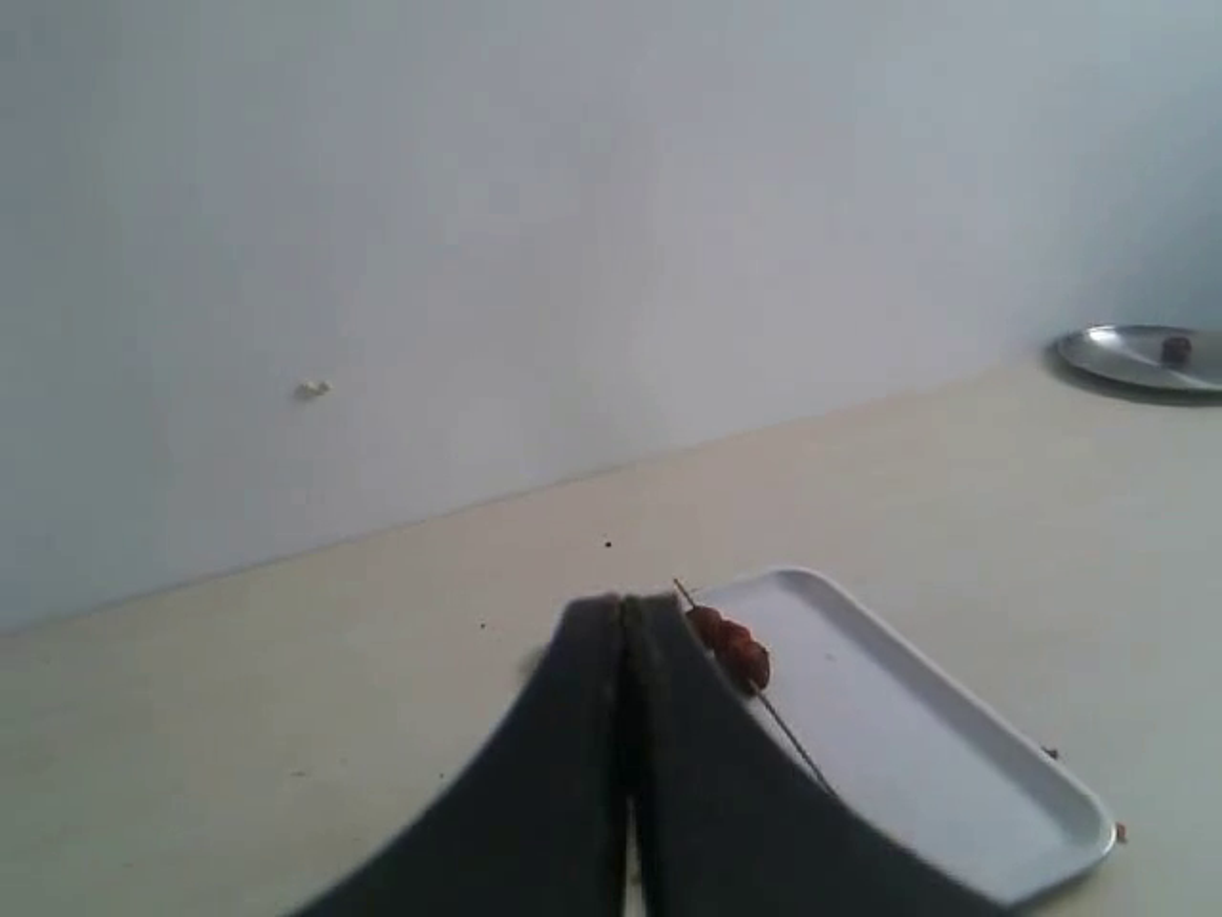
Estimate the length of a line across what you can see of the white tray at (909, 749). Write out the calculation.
Real size: about 25.7 cm
Edge pixels: (709, 588), (1070, 876)
Size in pixels = sqrt((1070 - 709)^2 + (876 - 588)^2) = 462 px
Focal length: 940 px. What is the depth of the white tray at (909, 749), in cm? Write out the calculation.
Depth = focal length * real size / size in pixels = 940 * 25.7 / 462 = 52.3 cm
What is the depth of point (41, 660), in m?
0.588
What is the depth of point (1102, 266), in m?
0.991
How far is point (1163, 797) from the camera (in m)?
0.442
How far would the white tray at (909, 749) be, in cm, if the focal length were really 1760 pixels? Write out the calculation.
Depth = focal length * real size / size in pixels = 1760 * 25.7 / 462 = 97.9 cm
